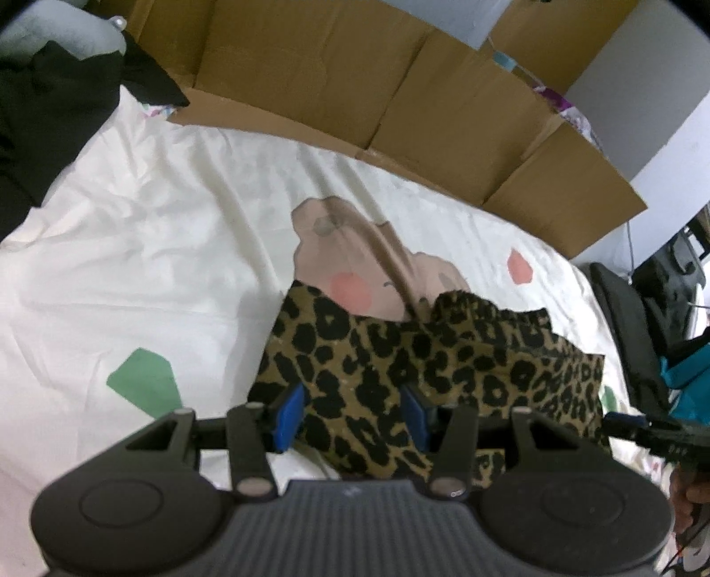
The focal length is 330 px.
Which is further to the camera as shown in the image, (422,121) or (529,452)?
(422,121)

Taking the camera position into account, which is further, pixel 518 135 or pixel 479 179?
pixel 479 179

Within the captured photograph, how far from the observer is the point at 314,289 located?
214 millimetres

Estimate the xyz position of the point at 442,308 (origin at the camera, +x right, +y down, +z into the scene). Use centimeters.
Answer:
(7.5, -0.2, 27.0)

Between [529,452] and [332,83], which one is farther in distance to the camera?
[332,83]

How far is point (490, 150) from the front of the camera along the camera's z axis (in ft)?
1.377

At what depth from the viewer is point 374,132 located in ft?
1.423

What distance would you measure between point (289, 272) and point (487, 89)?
0.370m

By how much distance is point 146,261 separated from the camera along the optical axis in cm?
20.3

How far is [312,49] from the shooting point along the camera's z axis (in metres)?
0.342

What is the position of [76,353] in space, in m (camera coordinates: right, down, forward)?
(-0.174, 0.027, 0.152)

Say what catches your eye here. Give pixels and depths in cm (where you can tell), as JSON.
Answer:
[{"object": "leopard-print garment", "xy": [426, 369], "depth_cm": 22.0}, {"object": "cream bed sheet", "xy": [178, 248], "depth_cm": 21.9}, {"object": "black chair", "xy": [639, 337]}]

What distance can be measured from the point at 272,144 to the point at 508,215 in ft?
1.273

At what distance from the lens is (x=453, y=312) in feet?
0.858

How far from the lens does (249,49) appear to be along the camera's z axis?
0.341m

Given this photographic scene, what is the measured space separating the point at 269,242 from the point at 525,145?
39.9 cm

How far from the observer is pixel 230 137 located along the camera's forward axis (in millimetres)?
310

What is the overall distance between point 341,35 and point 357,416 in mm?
447
